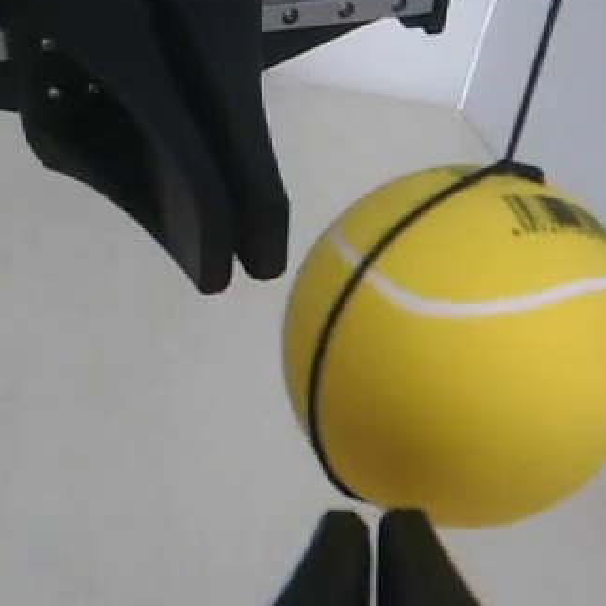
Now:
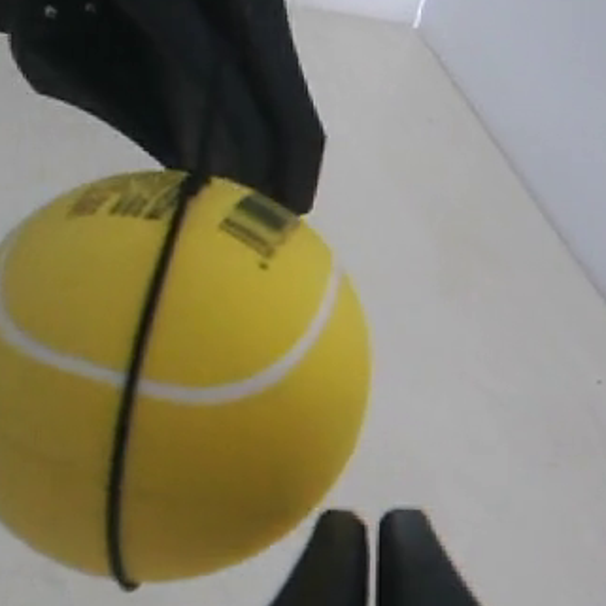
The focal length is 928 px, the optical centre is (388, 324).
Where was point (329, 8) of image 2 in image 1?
[372, 91]
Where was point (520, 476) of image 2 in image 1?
[565, 553]
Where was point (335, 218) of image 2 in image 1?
hidden
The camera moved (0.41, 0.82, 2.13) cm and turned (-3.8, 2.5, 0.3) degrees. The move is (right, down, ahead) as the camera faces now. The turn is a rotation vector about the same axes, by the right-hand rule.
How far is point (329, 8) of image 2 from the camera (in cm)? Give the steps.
In image 1: (372, 91)
Lens distortion: small
With the camera's turn undone = (372, 91) rotated by (3.8, -2.5, -0.3) degrees = (329, 24)
Shift in y = 24 - 8 = 16 px
Pixels from centre = 24 - 324 = -300 px
Depth = (focal length * move down - pixels from centre * move ahead) / shift = (928 * 0.82 - (-300) * 2.13) / 16 = (760.96 - (-639)) / 16 = 1399.96 / 16 = 87.5 cm
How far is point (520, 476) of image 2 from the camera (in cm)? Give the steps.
In image 1: (565, 553)
Lens distortion: small
With the camera's turn undone = (565, 553) rotated by (3.8, -2.5, -0.3) degrees = (522, 486)
Shift in y = 486 - 476 = 10 px
Pixels from centre = 486 - 324 = 162 px
Depth = (focal length * move down - pixels from centre * move ahead) / shift = (928 * 0.82 - 162 * 2.13) / 10 = (760.96 - 345.06) / 10 = 415.9 / 10 = 41.6 cm
